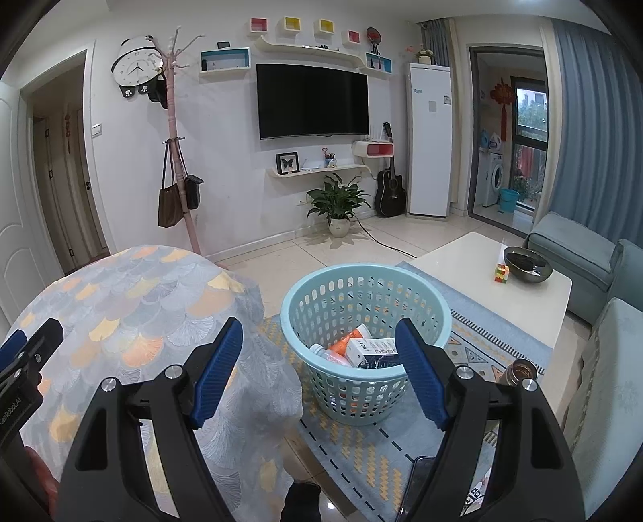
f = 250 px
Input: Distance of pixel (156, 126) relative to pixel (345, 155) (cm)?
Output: Roughly 163.4 cm in a straight line.
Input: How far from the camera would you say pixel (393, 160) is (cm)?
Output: Roughly 241.0 cm from the viewpoint.
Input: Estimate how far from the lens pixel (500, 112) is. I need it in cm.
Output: 258.0 cm or so.
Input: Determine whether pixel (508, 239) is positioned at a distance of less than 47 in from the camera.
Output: no
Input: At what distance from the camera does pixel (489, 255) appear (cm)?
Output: Its depth is about 97.6 cm.
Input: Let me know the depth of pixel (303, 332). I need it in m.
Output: Around 0.427 m.
